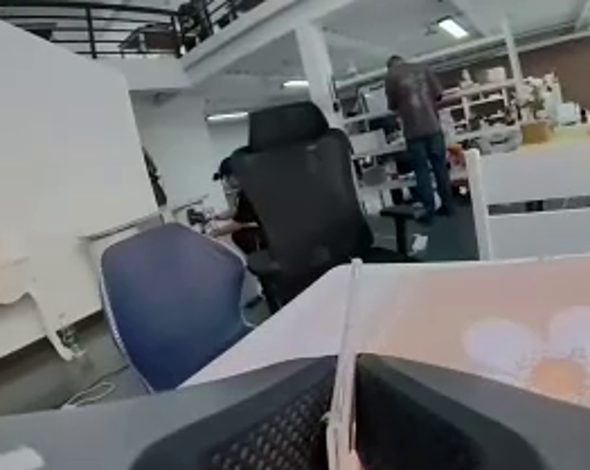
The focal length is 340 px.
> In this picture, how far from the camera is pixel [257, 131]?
About 1.347 m.
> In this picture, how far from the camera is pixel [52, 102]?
About 2.353 m.
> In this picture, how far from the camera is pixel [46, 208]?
About 2.313 m.
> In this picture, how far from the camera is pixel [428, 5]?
About 3.714 m.
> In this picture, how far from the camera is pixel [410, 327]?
About 0.328 m.
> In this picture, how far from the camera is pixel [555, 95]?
About 4.974 m.
